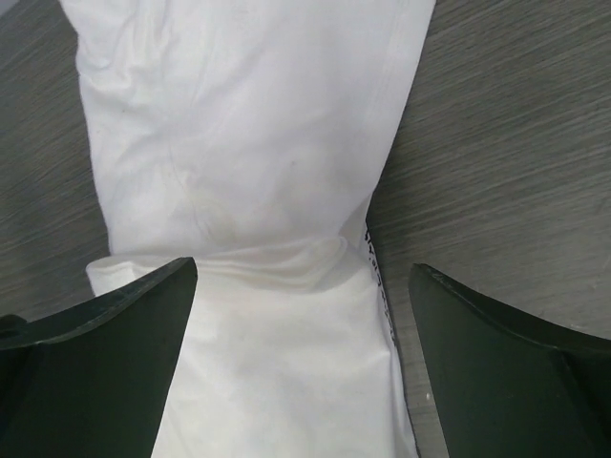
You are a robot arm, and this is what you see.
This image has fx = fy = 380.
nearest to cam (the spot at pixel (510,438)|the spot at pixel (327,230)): The spot at pixel (510,438).
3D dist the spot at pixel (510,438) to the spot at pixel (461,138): 17.6 cm.
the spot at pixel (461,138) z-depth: 21.8 cm.
